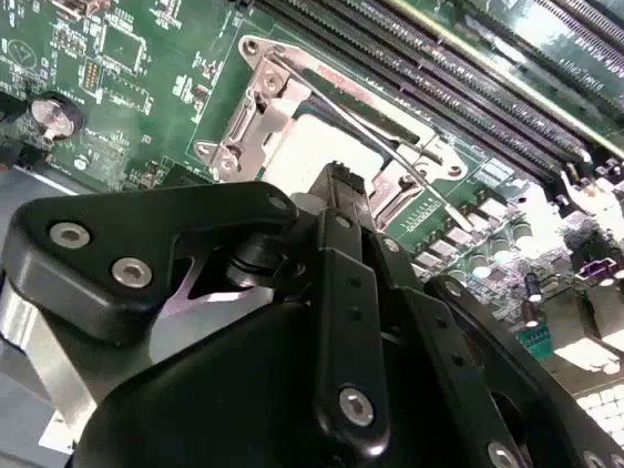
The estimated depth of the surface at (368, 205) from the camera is 15.1 cm.
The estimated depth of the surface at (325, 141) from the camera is 18.1 cm.
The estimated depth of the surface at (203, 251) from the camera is 9.8 cm.
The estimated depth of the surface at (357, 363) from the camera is 7.3 cm.
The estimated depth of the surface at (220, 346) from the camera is 7.2 cm.
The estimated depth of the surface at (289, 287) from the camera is 11.2 cm.
